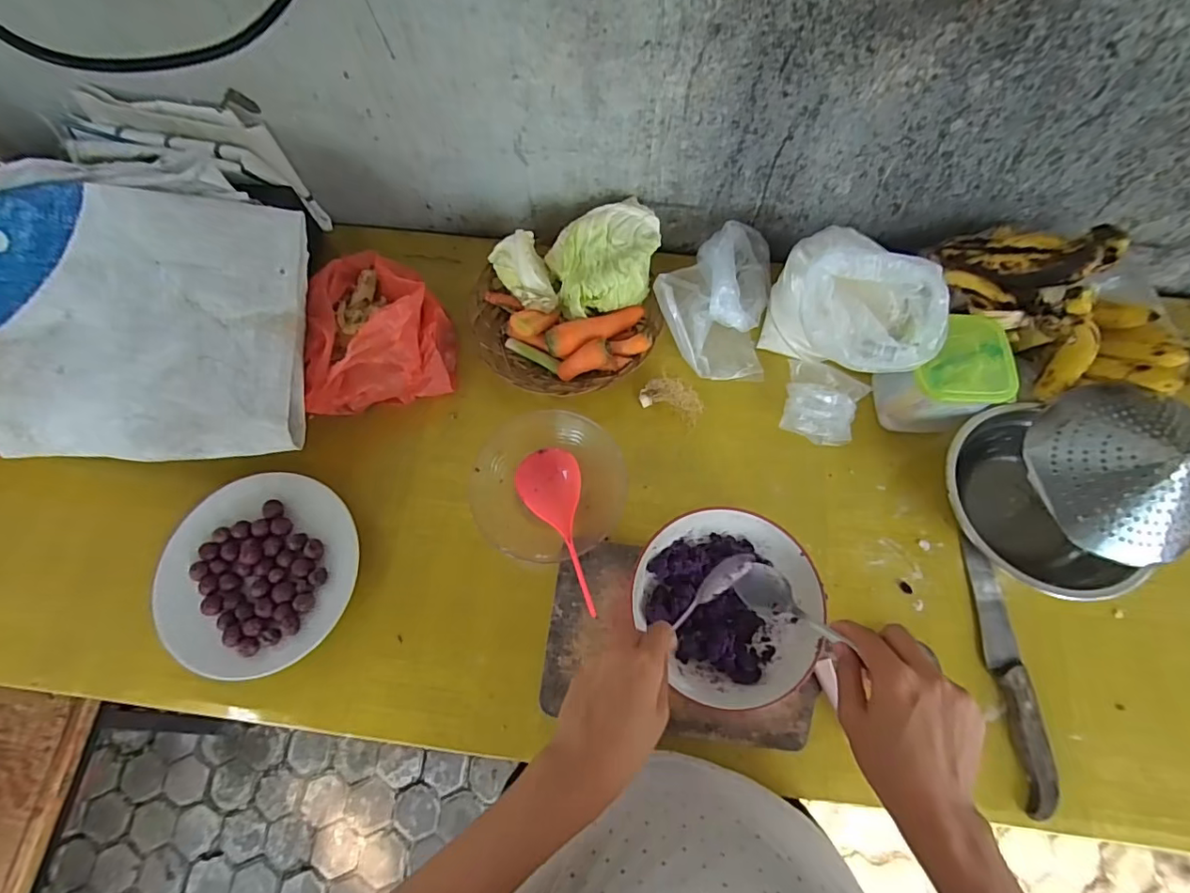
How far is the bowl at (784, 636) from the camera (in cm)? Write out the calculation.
Edges: (729, 507), (729, 711)
Actual span ≈ 19.4 cm
Span in pixels = 711 − 507 = 204 px
Focal length ≈ 540 px
Distance from the camera = focal length × actual span / span in pixels = 540 × 19.4 / 204 = 51.4 cm
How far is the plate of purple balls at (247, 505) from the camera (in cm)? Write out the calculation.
Edges: (256, 473), (256, 679)
Actual span ≈ 21.1 cm
Span in pixels = 679 − 473 = 206 px
Distance from the camera = focal length × actual span / span in pixels = 540 × 21.1 / 206 = 55.3 cm
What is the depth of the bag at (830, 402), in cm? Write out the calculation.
Edges: (789, 360), (869, 392)
Actual span ≈ 9.5 cm
Span in pixels = √((869 − 789)² + (392 − 360)²) = 86 px
Distance from the camera = focal length × actual span / span in pixels = 540 × 9.5 / 86 = 59.7 cm
